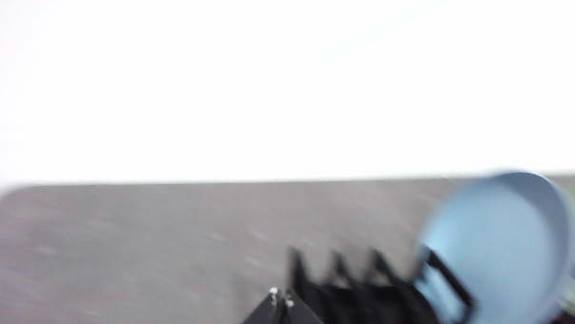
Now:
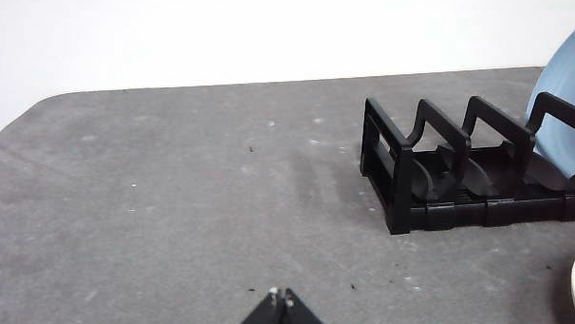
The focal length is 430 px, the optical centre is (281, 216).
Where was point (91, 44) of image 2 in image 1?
[54, 145]
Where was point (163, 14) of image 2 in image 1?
[125, 124]
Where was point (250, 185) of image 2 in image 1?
[195, 315]
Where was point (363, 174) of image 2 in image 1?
hidden
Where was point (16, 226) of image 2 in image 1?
out of view
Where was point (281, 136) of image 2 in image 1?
[226, 254]
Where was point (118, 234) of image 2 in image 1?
out of view
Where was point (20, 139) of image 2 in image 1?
out of view
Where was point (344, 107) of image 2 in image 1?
[283, 220]
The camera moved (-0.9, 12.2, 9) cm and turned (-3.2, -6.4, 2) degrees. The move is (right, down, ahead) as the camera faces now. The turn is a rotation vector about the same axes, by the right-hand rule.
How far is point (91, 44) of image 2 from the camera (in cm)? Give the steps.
Same point in image 1: (54, 145)
Lens distortion: small
Corrected for the turn = (54, 145) rotated by (3.2, 6.4, -2) degrees = (108, 131)
Parallax in y = 131 − 44 = 87 px
Pixels from centre = 131 − 216 = -85 px
Depth = (focal length × move down − pixels from centre × move ahead) / parallax = (430 × 12.2 − (-85) × 9) / 87 = (5246 − (-765)) / 87 = 6011 / 87 = 69.1 cm
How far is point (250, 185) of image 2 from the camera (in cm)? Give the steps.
Same point in image 1: (195, 315)
Lens distortion: small
Corrected for the turn = (195, 315) rotated by (3.2, 6.4, -2) degrees = (248, 291)
Parallax in y = 291 − 185 = 106 px
Pixels from centre = 291 − 216 = 75 px
Depth = (focal length × move down − pixels from centre × move ahead) / parallax = (430 × 12.2 − 75 × 9) / 106 = (5246 − 675) / 106 = 4571 / 106 = 43.1 cm
